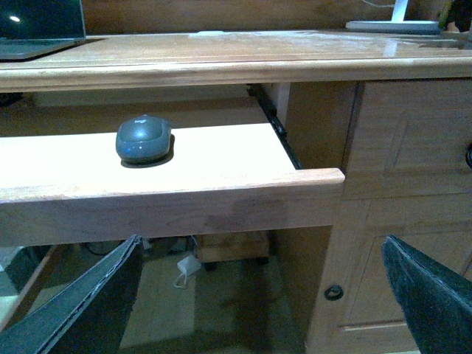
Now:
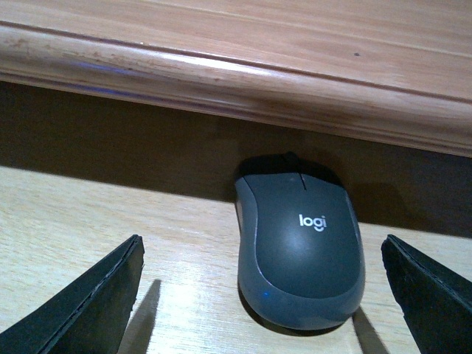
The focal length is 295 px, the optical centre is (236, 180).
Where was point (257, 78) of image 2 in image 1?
[120, 68]
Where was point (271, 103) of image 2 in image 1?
[127, 75]
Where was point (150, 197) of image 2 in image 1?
[96, 133]
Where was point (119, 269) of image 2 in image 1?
on the gripper
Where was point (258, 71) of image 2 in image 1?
[120, 66]
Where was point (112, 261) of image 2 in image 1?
on the gripper
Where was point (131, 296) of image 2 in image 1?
on the gripper
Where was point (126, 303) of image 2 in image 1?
on the gripper
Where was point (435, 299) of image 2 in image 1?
on the gripper
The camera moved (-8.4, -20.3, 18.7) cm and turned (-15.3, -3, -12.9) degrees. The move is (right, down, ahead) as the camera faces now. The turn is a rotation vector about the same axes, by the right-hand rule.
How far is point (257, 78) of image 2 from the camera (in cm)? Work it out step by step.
In image 1: (120, 68)
Lens distortion: small
With the camera's turn undone = (120, 68) rotated by (15.3, 3, 12.9) degrees = (161, -58)
Shift in y = -58 − 78 = -136 px
Pixels from centre = -58 − 180 = -238 px
Depth = (focal length × move down − pixels from centre × move ahead) / shift = (295 × (-20.3) − (-238) × 18.7) / (-136) = (-5988.5 − (-4450.6)) / (-136) = -1537.9 / (-136) = 11.3 cm
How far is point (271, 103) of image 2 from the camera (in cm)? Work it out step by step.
In image 1: (127, 75)
Lens distortion: small
With the camera's turn undone = (127, 75) rotated by (15.3, 3, 12.9) degrees = (168, -47)
Shift in y = -47 − 103 = -150 px
Pixels from centre = -47 − 180 = -227 px
Depth = (focal length × move down − pixels from centre × move ahead) / shift = (295 × (-20.3) − (-227) × 18.7) / (-150) = (-5988.5 − (-4244.9)) / (-150) = -1743.6 / (-150) = 11.6 cm
